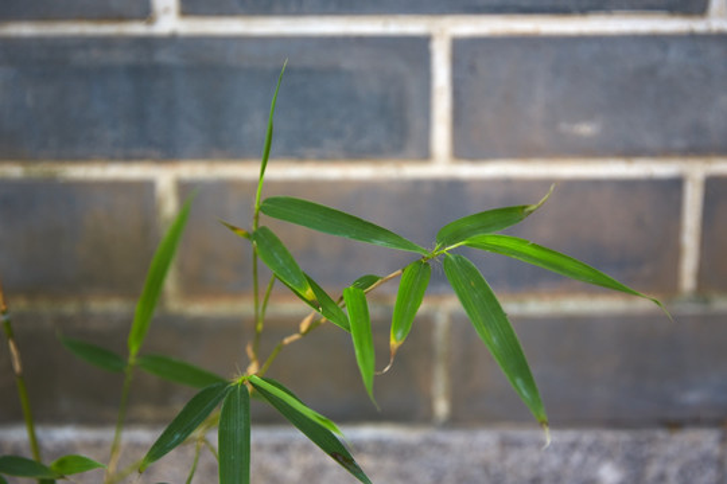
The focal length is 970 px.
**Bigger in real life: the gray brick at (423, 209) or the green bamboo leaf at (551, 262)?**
The gray brick

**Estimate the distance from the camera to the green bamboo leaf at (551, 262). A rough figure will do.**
Roughly 0.35 meters

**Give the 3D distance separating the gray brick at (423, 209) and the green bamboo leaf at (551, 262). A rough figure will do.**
Roughly 0.14 meters

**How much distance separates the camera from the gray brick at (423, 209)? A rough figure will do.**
Roughly 0.49 meters

